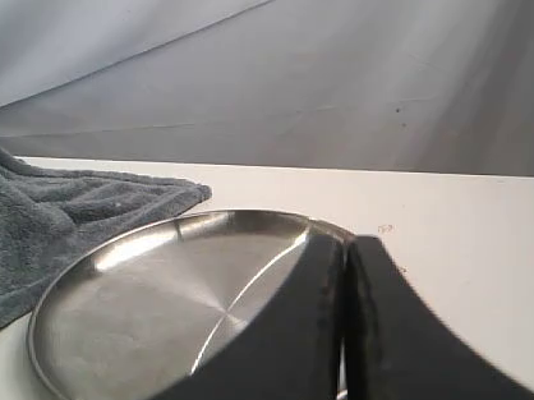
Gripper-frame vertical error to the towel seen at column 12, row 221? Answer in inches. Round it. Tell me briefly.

Move 6 inches down.

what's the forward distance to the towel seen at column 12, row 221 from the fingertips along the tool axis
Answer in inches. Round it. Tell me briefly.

13 inches.

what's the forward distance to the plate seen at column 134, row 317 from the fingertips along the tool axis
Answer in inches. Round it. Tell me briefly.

11 inches.

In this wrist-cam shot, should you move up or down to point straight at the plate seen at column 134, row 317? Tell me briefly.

Should be down.

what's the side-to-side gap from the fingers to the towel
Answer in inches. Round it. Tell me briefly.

Maybe 10 inches to the left.

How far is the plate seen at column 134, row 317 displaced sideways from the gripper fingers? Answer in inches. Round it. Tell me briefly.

Maybe 6 inches to the left.

